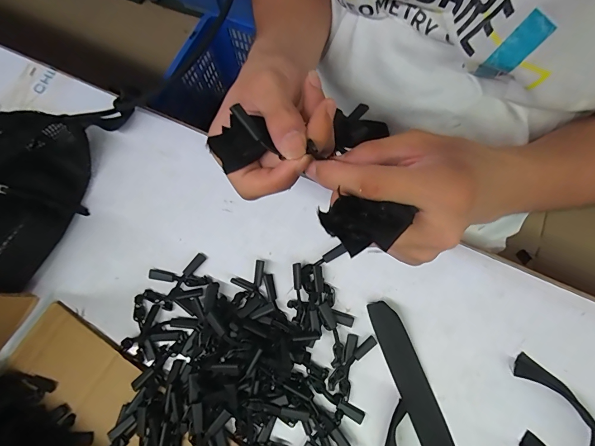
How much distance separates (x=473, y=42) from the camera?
25.4 centimetres

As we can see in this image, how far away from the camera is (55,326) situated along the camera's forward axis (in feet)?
1.046

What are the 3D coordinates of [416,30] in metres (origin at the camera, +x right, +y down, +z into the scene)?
(0.102, -0.167, 0.303)

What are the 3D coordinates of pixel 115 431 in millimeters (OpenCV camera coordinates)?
(-145, 167, 280)

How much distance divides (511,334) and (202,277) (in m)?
0.281

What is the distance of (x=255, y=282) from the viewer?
324 mm

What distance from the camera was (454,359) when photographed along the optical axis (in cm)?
30.4

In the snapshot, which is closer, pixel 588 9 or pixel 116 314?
pixel 588 9

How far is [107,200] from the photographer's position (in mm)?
356

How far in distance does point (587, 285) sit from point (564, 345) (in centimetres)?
129.9

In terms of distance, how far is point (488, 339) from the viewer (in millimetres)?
306

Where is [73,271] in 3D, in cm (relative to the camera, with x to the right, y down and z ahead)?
(-21.6, 4.6, 33.7)

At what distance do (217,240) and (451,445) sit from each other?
10.48 inches

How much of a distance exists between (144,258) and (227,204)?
0.094 m

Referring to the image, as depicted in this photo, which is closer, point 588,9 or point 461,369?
point 588,9

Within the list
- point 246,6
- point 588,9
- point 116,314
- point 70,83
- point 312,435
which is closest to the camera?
point 588,9

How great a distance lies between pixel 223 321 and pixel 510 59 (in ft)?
0.963

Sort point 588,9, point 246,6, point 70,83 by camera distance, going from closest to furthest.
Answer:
point 588,9 < point 70,83 < point 246,6

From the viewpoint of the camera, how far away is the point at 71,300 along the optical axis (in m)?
0.330

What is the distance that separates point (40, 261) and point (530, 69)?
43.3 cm

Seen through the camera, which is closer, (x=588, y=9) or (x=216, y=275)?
(x=588, y=9)

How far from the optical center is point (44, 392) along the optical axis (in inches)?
12.00

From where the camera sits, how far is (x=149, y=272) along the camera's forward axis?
1.087 ft
